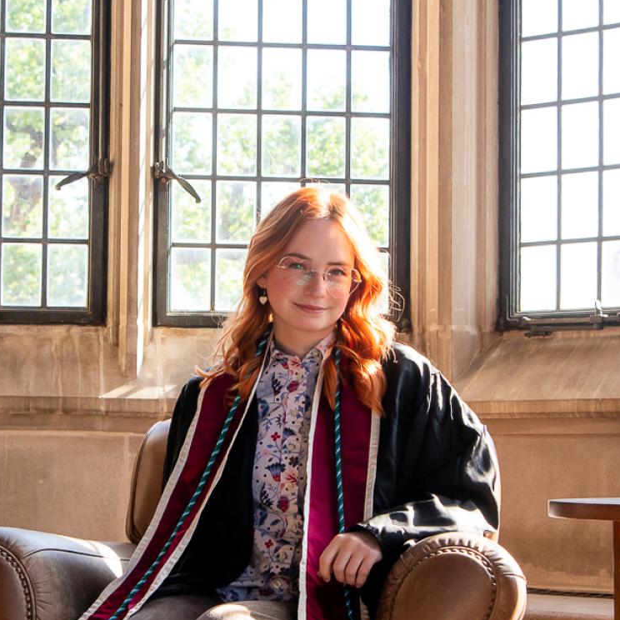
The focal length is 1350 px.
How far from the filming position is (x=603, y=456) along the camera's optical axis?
3852 mm

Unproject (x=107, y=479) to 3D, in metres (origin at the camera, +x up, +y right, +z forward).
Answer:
(-0.52, -0.62, 4.14)

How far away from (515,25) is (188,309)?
1397 mm

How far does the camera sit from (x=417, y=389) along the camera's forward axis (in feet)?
9.17

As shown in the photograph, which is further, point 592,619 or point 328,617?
point 592,619

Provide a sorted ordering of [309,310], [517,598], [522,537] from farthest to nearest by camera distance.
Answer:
[522,537]
[309,310]
[517,598]

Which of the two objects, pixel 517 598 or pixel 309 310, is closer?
pixel 517 598

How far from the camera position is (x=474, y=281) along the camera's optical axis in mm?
4293

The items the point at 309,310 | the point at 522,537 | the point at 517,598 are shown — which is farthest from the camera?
the point at 522,537

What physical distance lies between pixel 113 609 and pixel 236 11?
2436mm

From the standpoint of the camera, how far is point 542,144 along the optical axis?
4351 mm

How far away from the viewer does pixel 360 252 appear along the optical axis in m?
2.86

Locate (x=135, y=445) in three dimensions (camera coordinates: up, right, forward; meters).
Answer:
(-0.42, -0.54, 4.16)

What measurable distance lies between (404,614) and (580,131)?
7.62ft

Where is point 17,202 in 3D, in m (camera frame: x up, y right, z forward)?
(0.35, -0.96, 4.42)

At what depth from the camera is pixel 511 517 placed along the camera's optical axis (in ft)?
13.1

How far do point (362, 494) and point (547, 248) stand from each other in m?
1.85

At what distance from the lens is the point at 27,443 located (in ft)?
13.6

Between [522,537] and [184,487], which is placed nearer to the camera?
[184,487]

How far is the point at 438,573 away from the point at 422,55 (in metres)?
2.38

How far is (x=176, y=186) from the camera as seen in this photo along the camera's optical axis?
4.42 meters

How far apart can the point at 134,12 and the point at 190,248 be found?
783 millimetres

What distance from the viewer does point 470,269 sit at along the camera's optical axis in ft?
14.0
